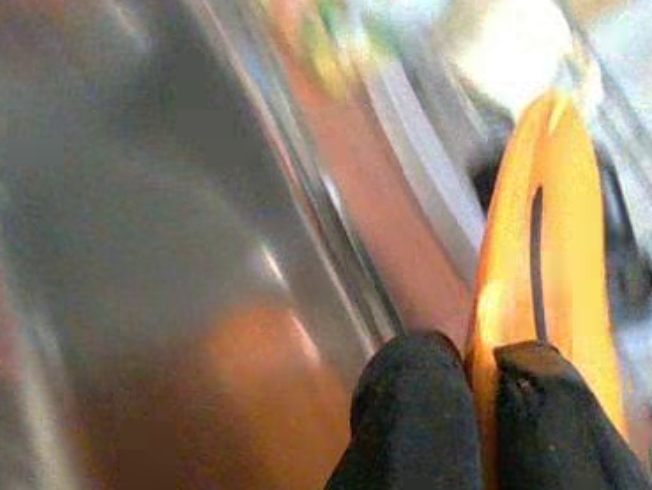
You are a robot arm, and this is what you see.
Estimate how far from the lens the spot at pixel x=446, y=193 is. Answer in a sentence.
From where the picture was taken, the spot at pixel x=446, y=193 is about 39.3 centimetres away.
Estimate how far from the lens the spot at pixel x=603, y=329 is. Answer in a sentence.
From where the picture was taken, the spot at pixel x=603, y=329 is about 16.2 centimetres away.
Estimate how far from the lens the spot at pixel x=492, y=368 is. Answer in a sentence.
From where the picture was taken, the spot at pixel x=492, y=368 is about 8.5 centimetres away.
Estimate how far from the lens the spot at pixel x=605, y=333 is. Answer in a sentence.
From where the picture was taken, the spot at pixel x=605, y=333 is about 16.1 centimetres away.
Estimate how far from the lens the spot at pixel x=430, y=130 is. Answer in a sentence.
From where the picture was taken, the spot at pixel x=430, y=130 is about 43.3 centimetres away.
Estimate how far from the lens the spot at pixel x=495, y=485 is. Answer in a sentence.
From where the picture was taken, the spot at pixel x=495, y=485 is about 7.1 centimetres away.
